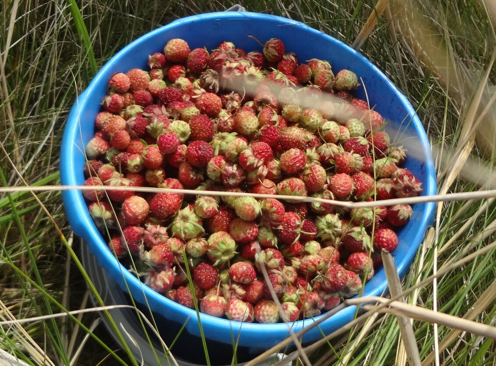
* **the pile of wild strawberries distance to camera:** 0.360 m.
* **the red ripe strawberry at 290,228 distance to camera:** 0.361 m.
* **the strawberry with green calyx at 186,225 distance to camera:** 0.359 m.
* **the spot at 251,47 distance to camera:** 0.450 m.
